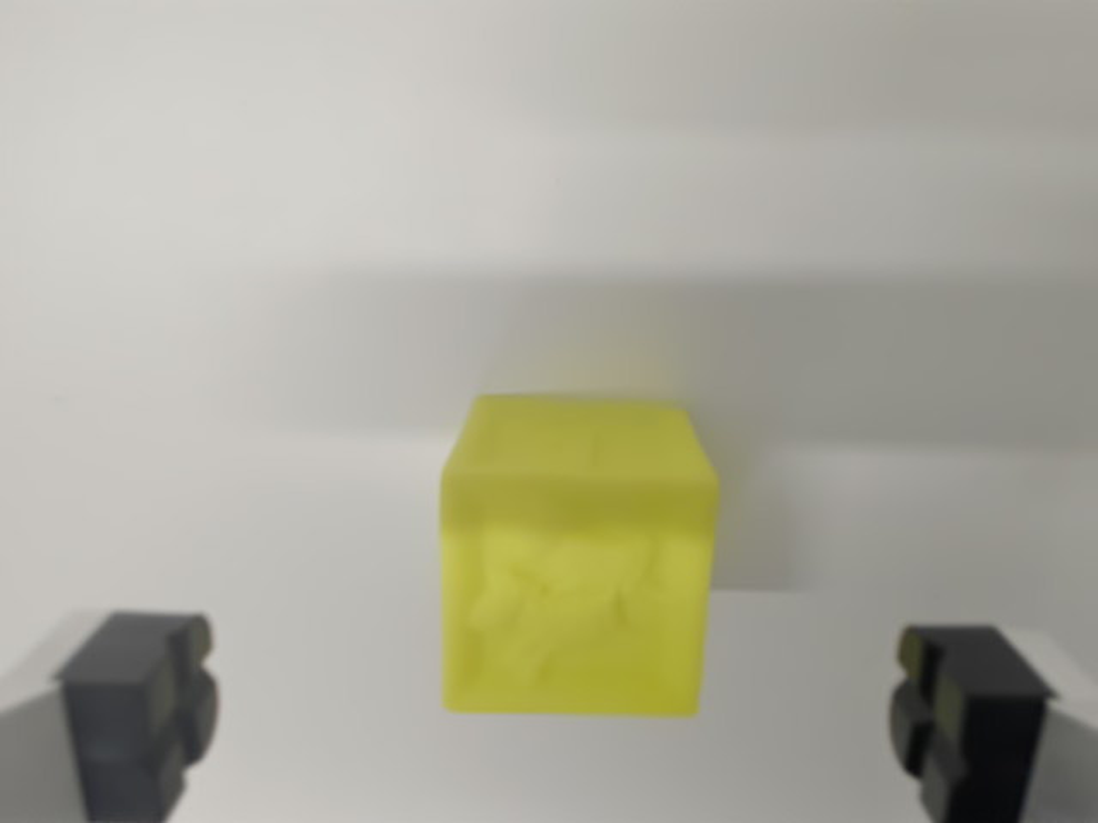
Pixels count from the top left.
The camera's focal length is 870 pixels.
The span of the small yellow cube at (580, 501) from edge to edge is 0.053 m.
